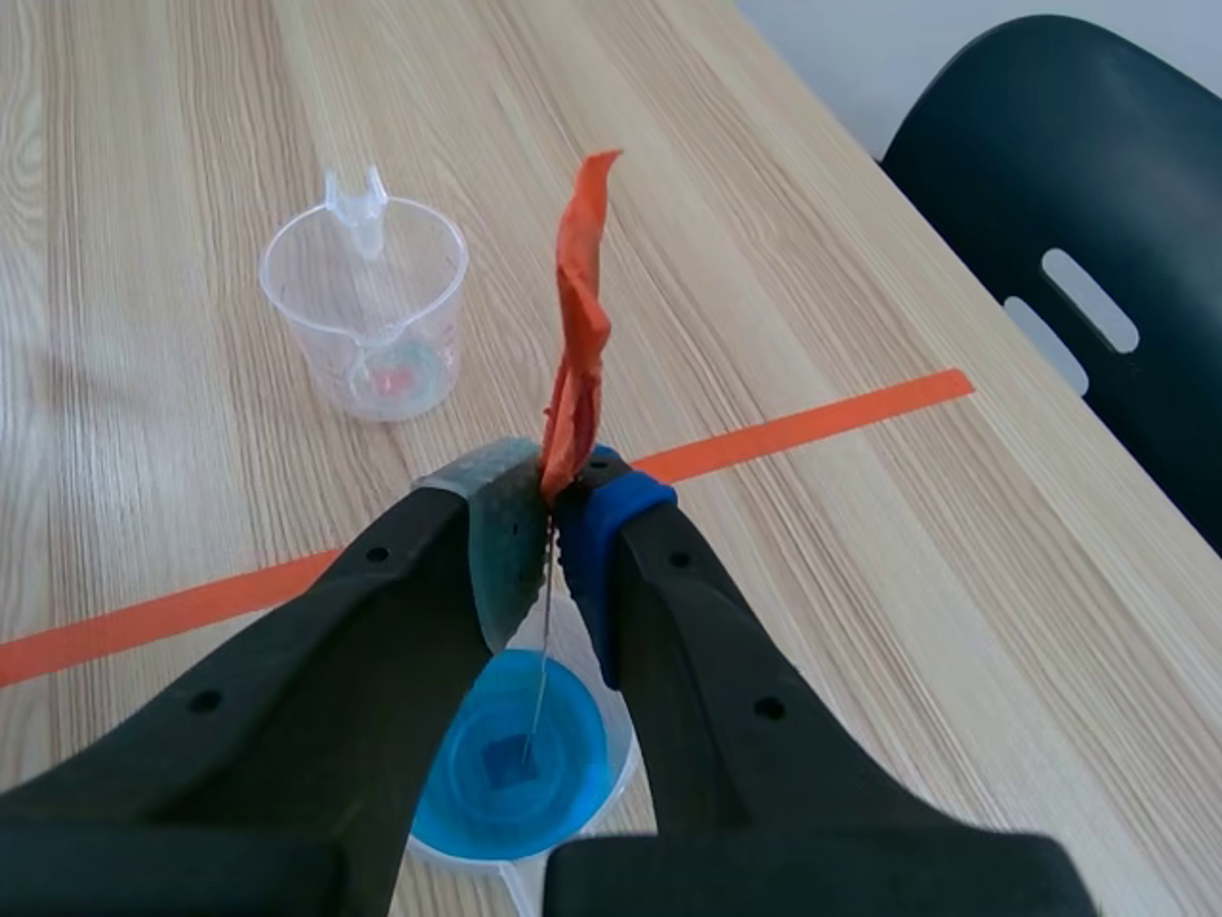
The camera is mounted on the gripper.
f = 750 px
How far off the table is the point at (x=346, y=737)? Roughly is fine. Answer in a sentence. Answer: The point at (x=346, y=737) is 0.26 meters above the table.
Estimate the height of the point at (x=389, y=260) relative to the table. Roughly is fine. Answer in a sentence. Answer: Measured up from the table, the point at (x=389, y=260) is at 0.06 meters.
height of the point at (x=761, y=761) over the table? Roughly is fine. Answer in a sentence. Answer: The point at (x=761, y=761) is 0.28 meters above the table.
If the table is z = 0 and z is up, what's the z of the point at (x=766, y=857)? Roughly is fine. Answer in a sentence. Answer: Measured up from the table, the point at (x=766, y=857) is at 0.29 meters.
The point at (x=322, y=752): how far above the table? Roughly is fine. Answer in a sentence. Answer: The point at (x=322, y=752) is 0.26 meters above the table.
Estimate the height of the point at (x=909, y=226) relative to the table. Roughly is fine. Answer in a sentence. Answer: Relative to the table, the height of the point at (x=909, y=226) is 0.00 meters.
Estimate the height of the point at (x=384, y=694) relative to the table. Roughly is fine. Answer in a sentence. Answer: The point at (x=384, y=694) is 0.25 meters above the table.
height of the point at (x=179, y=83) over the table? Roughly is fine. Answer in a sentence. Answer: Relative to the table, the height of the point at (x=179, y=83) is 0.00 meters.
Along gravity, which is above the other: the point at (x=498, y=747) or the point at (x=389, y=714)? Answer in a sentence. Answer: The one that's higher is the point at (x=389, y=714).
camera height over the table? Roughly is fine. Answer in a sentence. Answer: The lens's height over the table is 0.34 meters.
